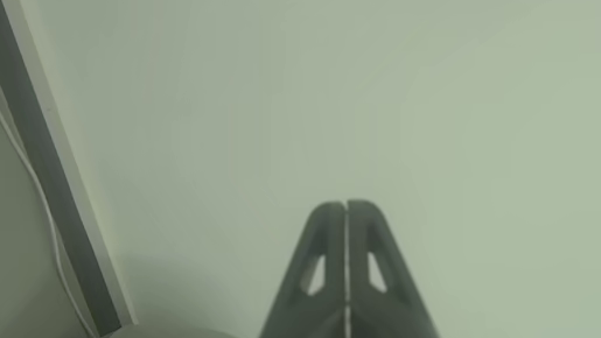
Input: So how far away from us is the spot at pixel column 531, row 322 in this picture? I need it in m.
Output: 0.855 m.
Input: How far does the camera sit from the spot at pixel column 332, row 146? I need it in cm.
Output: 75.7 cm.
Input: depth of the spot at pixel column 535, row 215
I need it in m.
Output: 0.760 m.
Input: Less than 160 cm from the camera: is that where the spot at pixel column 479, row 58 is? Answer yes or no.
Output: Yes.
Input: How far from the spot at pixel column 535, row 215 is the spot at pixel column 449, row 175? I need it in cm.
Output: 13.6 cm.
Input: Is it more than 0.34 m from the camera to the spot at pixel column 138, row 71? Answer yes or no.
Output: Yes.
